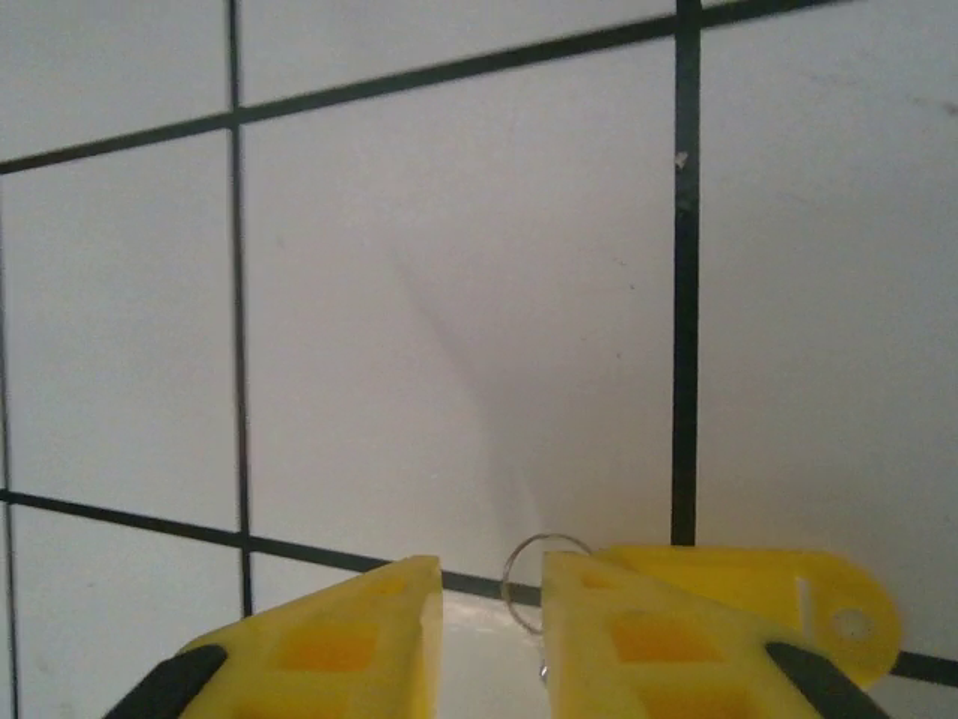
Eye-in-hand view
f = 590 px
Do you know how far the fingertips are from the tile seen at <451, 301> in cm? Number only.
5.2

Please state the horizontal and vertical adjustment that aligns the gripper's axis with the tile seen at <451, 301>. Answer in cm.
left by 0.8 / up by 3.2

